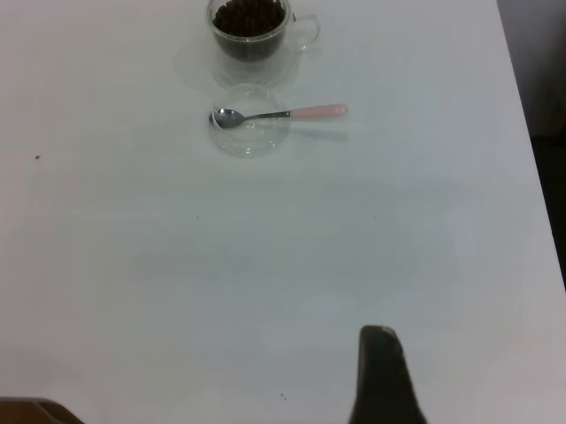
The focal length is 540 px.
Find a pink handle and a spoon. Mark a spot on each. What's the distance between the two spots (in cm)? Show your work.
Pink handle: at (331, 110), depth ~ 59.2 cm
Spoon: at (228, 118), depth ~ 59.3 cm
Gap across the image ~ 11.3 cm
Depth gap = 59.3 - 59.2 = 0.1 cm
Straight-line distance = sqrt(gap across the image**2 + depth gap**2) = sqrt(11.3**2 + 0.1**2) = 11.3 cm
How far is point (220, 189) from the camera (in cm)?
55.3
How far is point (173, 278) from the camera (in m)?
0.505
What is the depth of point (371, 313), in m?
0.484
